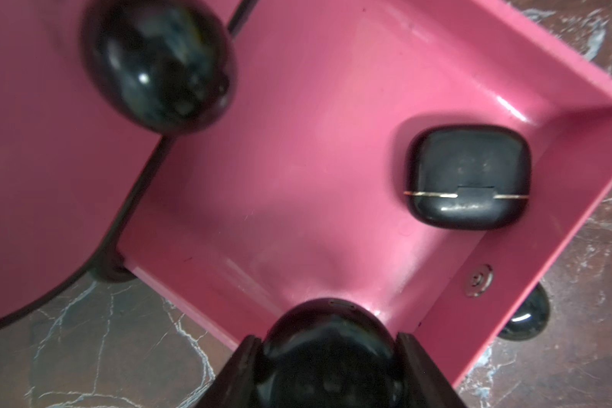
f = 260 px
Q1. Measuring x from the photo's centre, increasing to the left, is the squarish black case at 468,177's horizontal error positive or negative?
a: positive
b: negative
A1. b

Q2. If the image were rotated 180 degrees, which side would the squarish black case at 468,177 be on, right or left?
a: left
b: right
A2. a

